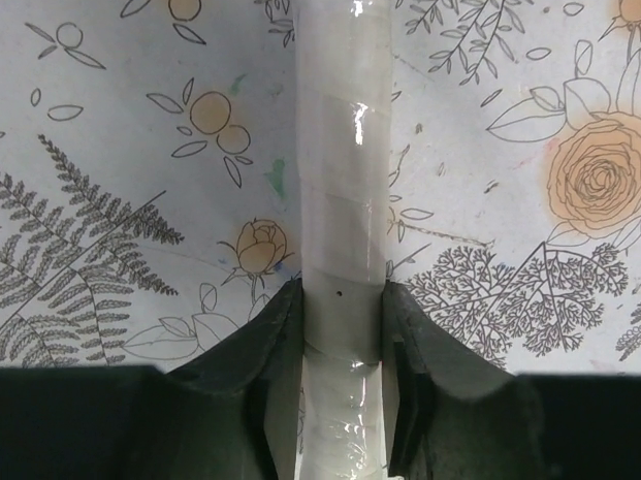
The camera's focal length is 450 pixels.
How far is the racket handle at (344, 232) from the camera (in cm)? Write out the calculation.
Real span ≈ 2.4 cm
Edges: (302, 232), (386, 232)
Span in the image = 386 - 302 = 84 px
Distance from the camera = focal length · real span / span in the image = 450 · 2.4 / 84 = 12.9 cm
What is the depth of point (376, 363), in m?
0.138
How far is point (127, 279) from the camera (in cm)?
14.4
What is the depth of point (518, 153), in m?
0.144
